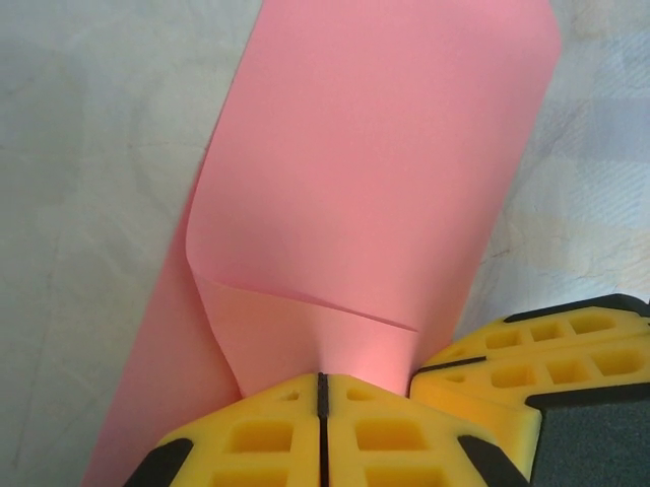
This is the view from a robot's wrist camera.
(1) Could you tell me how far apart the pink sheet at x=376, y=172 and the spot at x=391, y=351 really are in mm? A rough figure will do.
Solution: Roughly 50 mm.
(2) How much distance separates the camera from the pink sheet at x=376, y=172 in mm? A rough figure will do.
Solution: About 92 mm.
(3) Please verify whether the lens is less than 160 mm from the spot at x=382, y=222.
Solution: yep
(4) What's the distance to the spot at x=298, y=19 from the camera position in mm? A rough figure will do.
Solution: Approximately 71 mm.
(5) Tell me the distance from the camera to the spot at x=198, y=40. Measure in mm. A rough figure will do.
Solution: The spot at x=198, y=40 sits about 61 mm away.
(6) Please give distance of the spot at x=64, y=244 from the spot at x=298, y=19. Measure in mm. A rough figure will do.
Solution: Around 54 mm.
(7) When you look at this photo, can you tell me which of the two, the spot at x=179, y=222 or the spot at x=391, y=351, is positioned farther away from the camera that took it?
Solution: The spot at x=391, y=351 is the farther one.
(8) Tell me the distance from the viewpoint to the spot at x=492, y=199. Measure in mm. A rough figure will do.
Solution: 129 mm or so.
